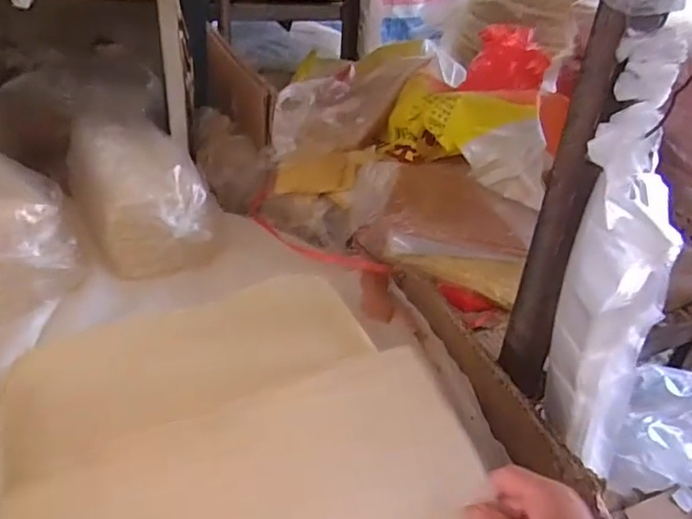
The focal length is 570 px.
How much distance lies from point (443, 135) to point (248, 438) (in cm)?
56.0

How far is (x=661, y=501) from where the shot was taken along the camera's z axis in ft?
3.29

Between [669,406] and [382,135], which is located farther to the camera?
[382,135]

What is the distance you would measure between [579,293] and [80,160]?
0.72m

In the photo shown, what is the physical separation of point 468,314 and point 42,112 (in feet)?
2.90

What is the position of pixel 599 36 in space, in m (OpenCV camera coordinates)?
(0.199, -0.175, 0.442)

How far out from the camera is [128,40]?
1.21 metres

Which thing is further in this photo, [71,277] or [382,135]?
[382,135]

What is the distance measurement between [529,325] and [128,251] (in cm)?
51.2

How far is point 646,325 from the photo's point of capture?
0.45m

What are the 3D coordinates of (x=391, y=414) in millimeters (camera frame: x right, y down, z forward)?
(38, 128, 473)

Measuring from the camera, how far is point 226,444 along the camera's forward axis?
1.577 ft

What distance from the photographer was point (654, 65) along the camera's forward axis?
1.387 ft

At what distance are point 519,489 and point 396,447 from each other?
0.336ft

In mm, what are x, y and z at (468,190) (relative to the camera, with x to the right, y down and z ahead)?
(181, -101, 840)

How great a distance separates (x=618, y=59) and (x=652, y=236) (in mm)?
137

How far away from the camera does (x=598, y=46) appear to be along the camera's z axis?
444 millimetres

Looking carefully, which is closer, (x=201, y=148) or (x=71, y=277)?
(x=71, y=277)

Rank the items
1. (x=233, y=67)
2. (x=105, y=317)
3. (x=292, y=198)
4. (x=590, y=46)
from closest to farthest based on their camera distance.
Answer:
(x=590, y=46) < (x=105, y=317) < (x=292, y=198) < (x=233, y=67)

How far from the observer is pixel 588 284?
0.46 meters

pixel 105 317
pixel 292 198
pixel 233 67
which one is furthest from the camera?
pixel 233 67

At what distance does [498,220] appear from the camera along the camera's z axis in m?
0.79

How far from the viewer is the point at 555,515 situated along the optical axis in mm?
378
